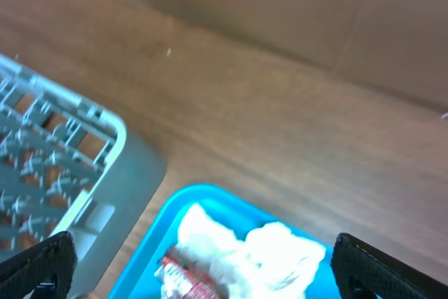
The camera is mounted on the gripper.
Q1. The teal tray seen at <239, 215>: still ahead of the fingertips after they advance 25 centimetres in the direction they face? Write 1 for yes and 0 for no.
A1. 0

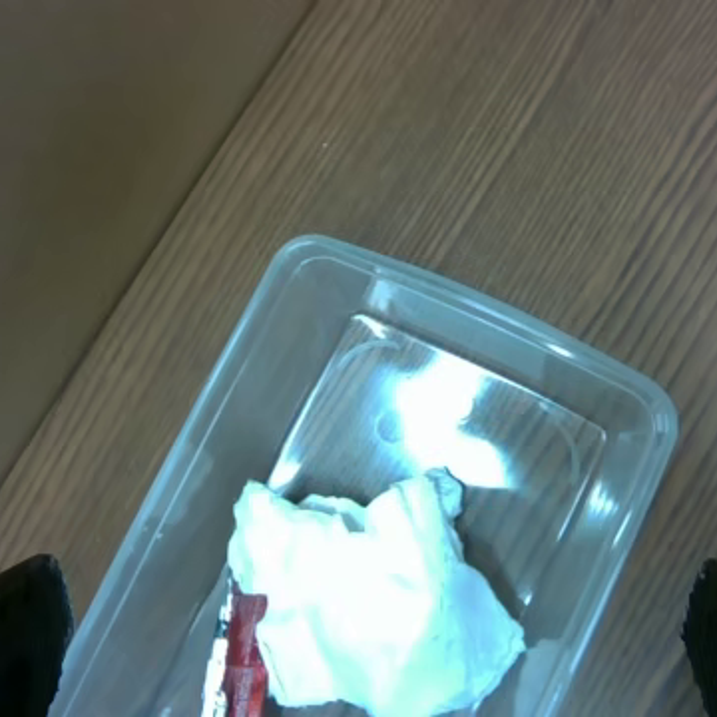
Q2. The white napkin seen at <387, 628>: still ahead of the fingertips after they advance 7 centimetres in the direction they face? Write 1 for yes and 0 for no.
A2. 1

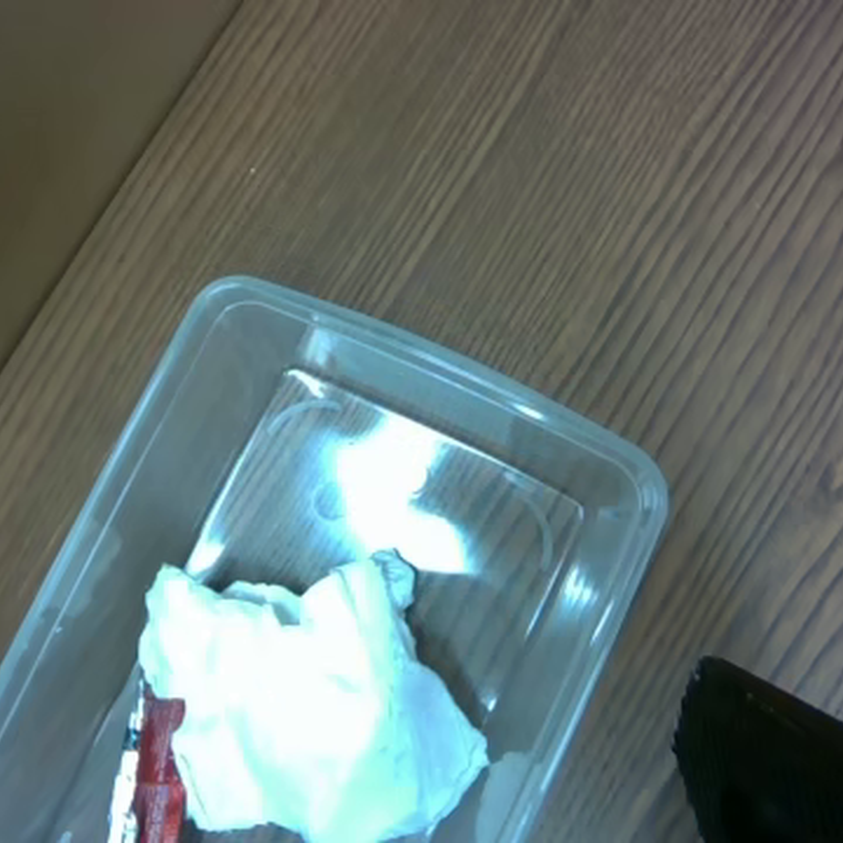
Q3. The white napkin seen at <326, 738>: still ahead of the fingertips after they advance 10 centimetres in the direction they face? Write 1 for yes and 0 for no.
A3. 1

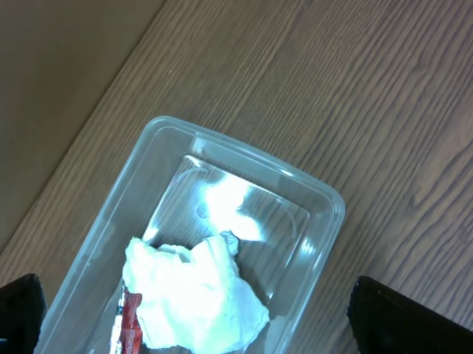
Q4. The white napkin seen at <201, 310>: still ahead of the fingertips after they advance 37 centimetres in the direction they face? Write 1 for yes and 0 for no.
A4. 0

